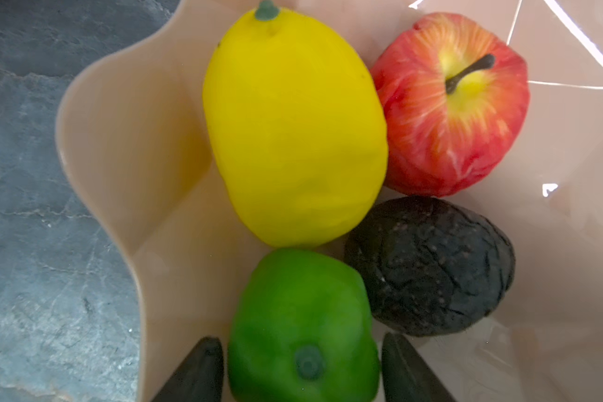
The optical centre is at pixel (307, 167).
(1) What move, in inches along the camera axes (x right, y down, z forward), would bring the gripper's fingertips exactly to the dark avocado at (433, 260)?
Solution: [2.0, -0.8, 0.9]
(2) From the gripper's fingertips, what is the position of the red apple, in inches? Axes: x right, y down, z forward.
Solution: [2.2, -3.3, 0.8]
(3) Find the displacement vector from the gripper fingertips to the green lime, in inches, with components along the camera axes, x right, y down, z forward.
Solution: [0.1, -0.3, -0.7]
